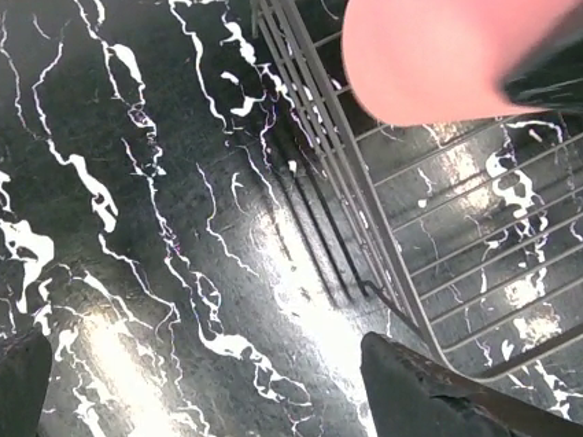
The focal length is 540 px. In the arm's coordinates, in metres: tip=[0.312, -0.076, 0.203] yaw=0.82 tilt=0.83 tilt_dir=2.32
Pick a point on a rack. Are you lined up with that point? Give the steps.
Rack: pixel (460, 239)
Where the gripper would land if lowered straight down: (185, 291)
Gap right in the image ≈ 0.183 m
Gap up in the image ≈ 0.037 m
Image right, in the arm's axes = (cos(yaw), sin(yaw)) = (cos(0.82), sin(0.82)) = (0.682, 0.731)
Image up, in the arm's axes = (-sin(yaw), cos(yaw)) = (-0.731, 0.682)
Move = gap right · image right + gap up · image up = 0.183 · (0.682, 0.731) + 0.037 · (-0.731, 0.682) = (0.098, 0.159) m
Goal = tip + move = (0.312, -0.076) + (0.098, 0.159) = (0.410, 0.083) m
Distance to move = √(0.098² + 0.159²) = 0.187 m
Lined up (within 0.02 m)? 0.187 ≥ 0.02, so no
